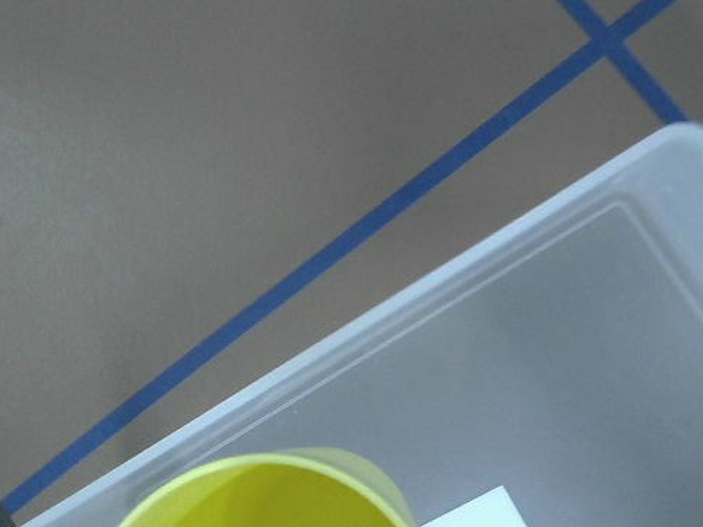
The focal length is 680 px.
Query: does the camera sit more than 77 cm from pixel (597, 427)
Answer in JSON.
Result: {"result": false}
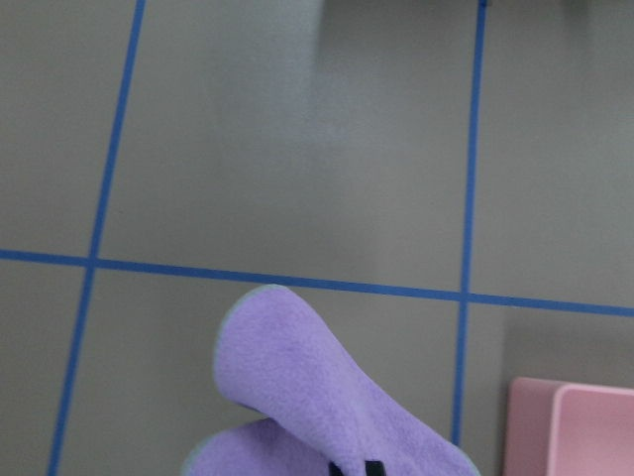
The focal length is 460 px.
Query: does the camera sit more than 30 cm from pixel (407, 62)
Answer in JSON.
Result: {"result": true}
